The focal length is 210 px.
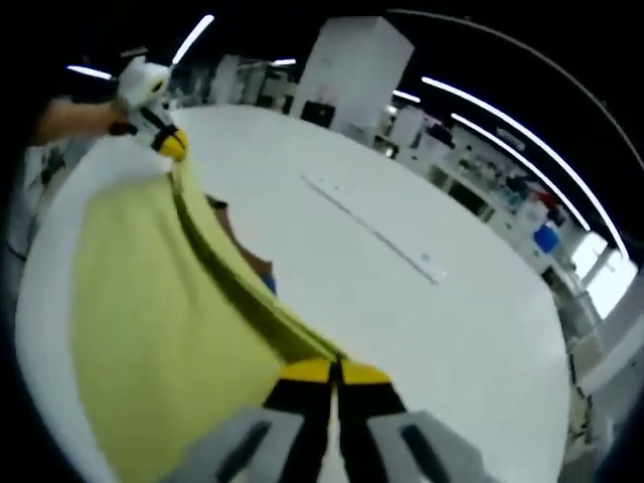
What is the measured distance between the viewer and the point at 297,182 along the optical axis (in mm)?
357

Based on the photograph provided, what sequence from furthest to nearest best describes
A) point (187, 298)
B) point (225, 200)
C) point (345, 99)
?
point (345, 99) → point (225, 200) → point (187, 298)

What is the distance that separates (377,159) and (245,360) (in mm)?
828

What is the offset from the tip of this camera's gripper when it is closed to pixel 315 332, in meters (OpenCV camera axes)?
(-0.021, -0.011, 0.001)

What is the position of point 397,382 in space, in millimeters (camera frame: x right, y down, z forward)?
(54, 98, 146)

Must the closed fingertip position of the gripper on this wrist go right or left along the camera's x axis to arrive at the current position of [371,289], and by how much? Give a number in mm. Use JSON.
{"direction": "right", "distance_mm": 31}

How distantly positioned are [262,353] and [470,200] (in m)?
3.23

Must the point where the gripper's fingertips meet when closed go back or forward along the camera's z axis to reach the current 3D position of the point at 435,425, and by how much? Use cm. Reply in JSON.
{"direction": "back", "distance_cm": 8.0}

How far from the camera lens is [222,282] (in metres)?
0.16

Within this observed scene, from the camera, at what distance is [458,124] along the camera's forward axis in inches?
169.68

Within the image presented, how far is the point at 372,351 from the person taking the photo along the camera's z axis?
16.3 centimetres

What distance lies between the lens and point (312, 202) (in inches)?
12.44

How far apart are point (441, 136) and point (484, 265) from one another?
4037 mm

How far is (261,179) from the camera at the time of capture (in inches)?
12.90

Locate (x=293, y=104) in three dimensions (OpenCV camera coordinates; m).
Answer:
(-0.563, -2.347, 2.470)

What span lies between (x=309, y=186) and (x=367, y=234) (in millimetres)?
145

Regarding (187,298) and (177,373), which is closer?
(177,373)

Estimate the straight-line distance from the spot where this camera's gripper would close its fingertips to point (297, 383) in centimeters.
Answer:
5.3

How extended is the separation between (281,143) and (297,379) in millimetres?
622

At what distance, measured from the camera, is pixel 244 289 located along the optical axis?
16.2cm

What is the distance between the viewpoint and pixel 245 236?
0.22 metres

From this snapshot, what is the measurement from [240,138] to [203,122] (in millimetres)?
366

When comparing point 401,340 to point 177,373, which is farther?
point 401,340

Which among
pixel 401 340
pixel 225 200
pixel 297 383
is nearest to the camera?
pixel 297 383

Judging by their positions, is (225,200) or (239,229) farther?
(225,200)

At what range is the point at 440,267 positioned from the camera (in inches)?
11.64

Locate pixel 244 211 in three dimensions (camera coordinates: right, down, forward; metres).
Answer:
(-0.111, -0.064, 0.249)
